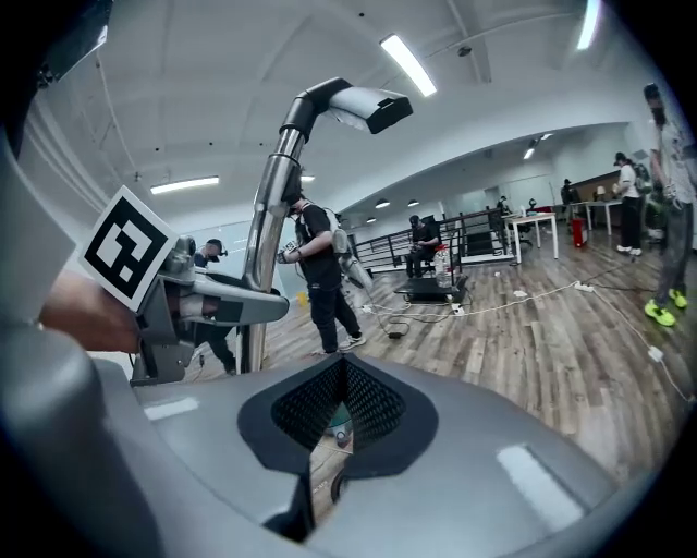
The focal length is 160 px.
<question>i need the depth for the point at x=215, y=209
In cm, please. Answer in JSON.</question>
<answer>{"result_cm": 319.6}</answer>
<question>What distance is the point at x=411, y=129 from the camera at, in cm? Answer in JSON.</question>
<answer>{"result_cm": 271.6}</answer>
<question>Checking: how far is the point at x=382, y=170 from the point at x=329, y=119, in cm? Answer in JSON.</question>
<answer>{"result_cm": 167.7}</answer>
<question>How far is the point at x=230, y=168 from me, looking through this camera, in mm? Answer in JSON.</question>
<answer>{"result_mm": 3021}</answer>
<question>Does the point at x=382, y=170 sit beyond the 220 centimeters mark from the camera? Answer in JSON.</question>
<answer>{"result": true}</answer>
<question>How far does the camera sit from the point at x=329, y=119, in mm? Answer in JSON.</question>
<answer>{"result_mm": 2698}</answer>
